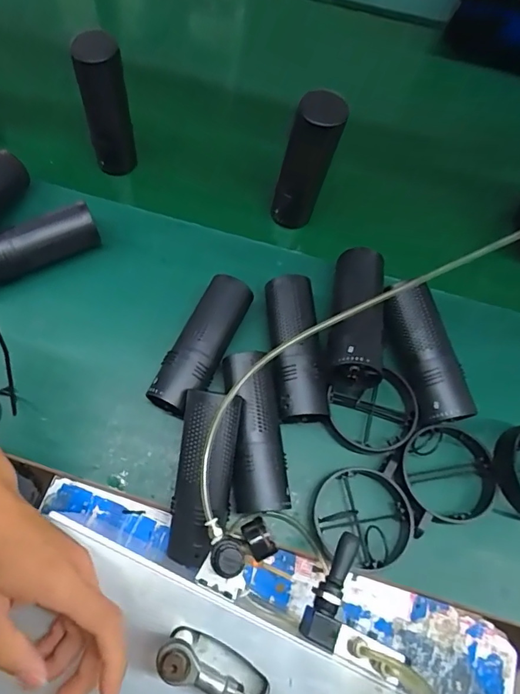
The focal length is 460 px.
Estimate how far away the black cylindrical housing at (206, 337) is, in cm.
52.2
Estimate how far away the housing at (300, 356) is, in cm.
52.6
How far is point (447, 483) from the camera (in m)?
0.477
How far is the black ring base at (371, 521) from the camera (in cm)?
47.5
